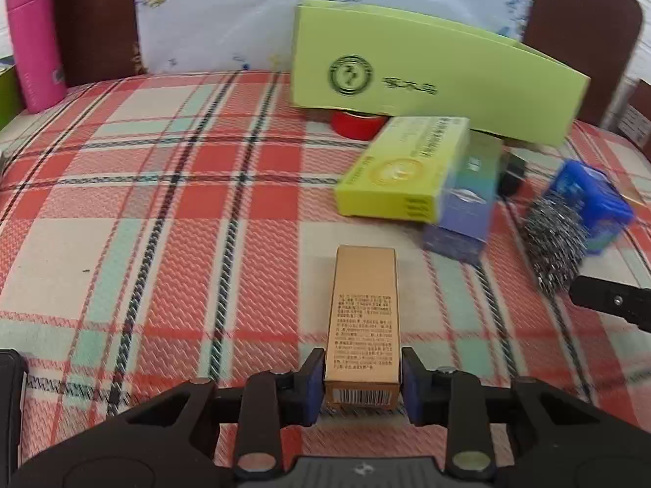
On screen, must the tall gold box located at (363, 322) move down or up to reach the red tape roll? Format: JSON
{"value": "up"}

Given a maximum jaw aperture of 6cm, is the tall gold box located at (363, 322) too wide to be grasped between the jaws? Format: JSON
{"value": false}

depth check: moving the tall gold box located at (363, 322) to the red tape roll, does it go closer to the camera or farther from it? Format: JSON
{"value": "farther"}

